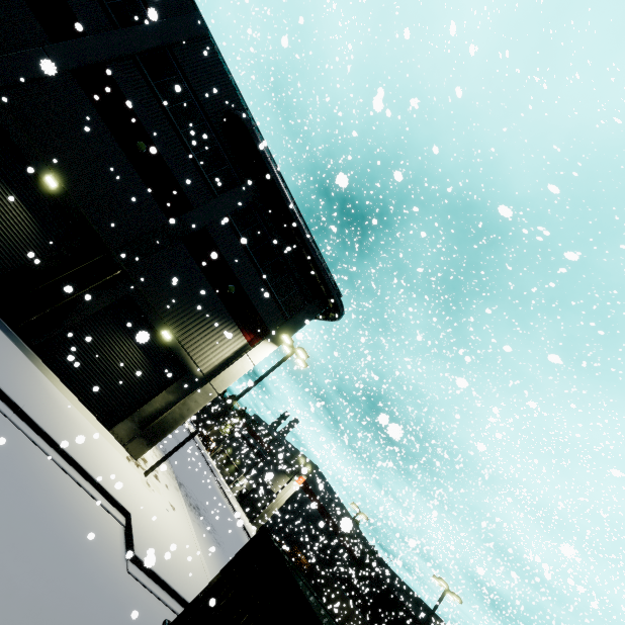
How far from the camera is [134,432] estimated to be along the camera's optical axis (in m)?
15.9

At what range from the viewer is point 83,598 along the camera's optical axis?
675 cm

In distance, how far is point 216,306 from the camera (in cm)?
1769

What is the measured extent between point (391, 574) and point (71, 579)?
57658mm

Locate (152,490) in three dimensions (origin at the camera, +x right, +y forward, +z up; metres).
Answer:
(-7.45, 14.84, -8.26)

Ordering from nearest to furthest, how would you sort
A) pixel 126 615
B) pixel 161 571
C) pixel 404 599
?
pixel 126 615, pixel 161 571, pixel 404 599

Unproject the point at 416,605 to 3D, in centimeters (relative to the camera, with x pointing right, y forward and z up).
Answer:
(1436, 4541, -4094)

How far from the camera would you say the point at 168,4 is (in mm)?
15601

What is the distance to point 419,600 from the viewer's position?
45.6m

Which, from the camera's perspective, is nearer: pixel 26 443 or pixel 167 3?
pixel 26 443

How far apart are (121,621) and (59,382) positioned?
1001 centimetres

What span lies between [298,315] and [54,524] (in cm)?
1456

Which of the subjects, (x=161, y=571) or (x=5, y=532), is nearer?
(x=5, y=532)

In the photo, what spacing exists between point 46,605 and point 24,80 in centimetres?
1761

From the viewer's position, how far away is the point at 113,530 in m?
9.84

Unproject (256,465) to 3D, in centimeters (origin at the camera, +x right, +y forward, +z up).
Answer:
(-911, 5157, -2452)

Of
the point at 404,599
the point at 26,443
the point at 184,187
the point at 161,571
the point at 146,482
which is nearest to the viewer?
the point at 26,443

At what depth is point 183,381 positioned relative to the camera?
16974mm

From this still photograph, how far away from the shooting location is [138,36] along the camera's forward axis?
48.6 feet

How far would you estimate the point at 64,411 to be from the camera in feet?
39.6

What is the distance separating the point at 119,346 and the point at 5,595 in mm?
11641

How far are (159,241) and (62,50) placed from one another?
8.40m
